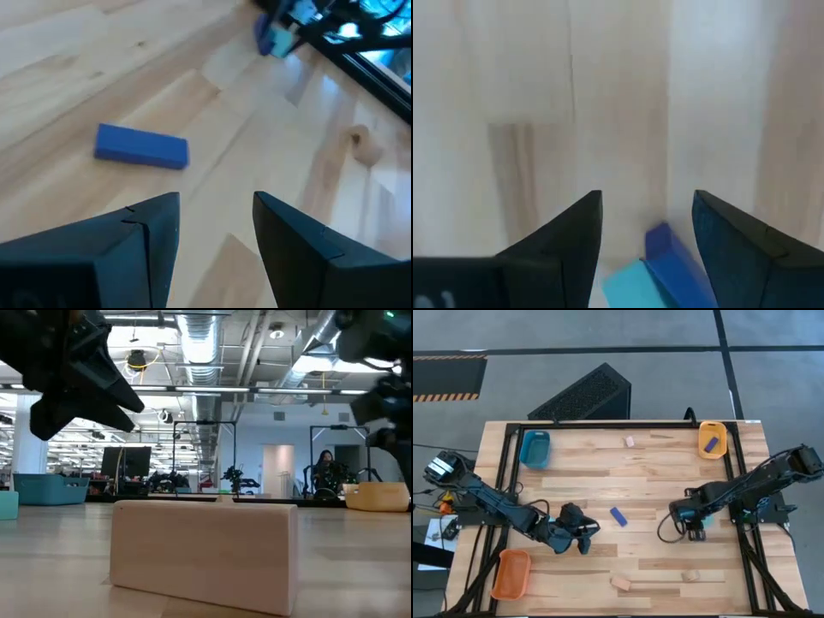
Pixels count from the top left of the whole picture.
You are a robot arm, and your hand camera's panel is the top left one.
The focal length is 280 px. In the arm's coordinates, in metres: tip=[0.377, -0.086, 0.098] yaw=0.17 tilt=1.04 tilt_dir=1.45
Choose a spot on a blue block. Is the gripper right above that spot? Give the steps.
Blue block: at (141, 145)
Going straight down, the gripper lands at: (137, 266)
Error right in the image ~ -0.011 m
Error up in the image ~ 0.088 m
Image right, in the arm's axes = (cos(yaw), sin(yaw)) = (cos(0.17), sin(0.17)) = (0.986, 0.169)
Image up, in the arm's axes = (-sin(yaw), cos(yaw)) = (-0.169, 0.986)
Move = error right * image right + error up * image up = -0.011 * (0.986, 0.169) + 0.088 * (-0.169, 0.986) = (-0.026, 0.085) m
Goal = tip + move = (0.377, -0.086) + (-0.026, 0.085) = (0.351, -0.001) m
Distance to move = sqrt((-0.026)**2 + 0.085**2) = 0.089 m
Lined up (within 0.02 m)? 0.089 >= 0.02, so no
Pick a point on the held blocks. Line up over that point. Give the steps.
Held blocks: at (274, 38)
Going straight down, the gripper lands at: (137, 266)
Error right in the image ~ 0.153 m
Error up in the image ~ 0.325 m
Image right, in the arm's axes = (cos(yaw), sin(yaw)) = (cos(0.17), sin(0.17)) = (0.986, 0.169)
Image up, in the arm's axes = (-sin(yaw), cos(yaw)) = (-0.169, 0.986)
Move = error right * image right + error up * image up = 0.153 * (0.986, 0.169) + 0.325 * (-0.169, 0.986) = (0.096, 0.346) m
Goal = tip + move = (0.377, -0.086) + (0.096, 0.346) = (0.473, 0.260) m
Distance to move = sqrt(0.096**2 + 0.346**2) = 0.359 m
Lined up to begin with (within 0.02 m)? 0.359 >= 0.02, so no
